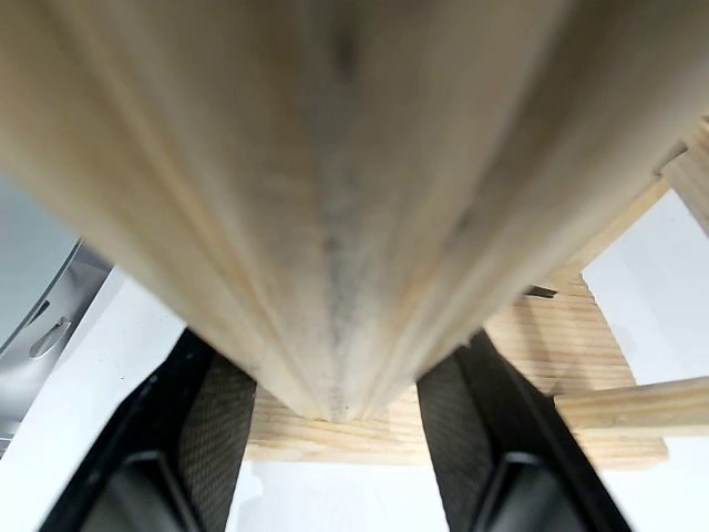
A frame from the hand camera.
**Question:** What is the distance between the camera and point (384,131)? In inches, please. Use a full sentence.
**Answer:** Point (384,131) has a depth from the camera of 1.5 in.

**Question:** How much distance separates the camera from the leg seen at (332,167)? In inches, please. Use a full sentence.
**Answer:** From the lens, the leg seen at (332,167) is about 1.6 in away.

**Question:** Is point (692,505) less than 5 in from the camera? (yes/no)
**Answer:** no

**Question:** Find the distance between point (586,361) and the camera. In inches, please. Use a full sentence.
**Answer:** Point (586,361) lies at roughly 7.7 in from the camera.

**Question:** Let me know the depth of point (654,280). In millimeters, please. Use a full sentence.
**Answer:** In this image, the depth of point (654,280) is roughly 262 mm.

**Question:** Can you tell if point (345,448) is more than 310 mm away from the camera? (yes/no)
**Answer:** no

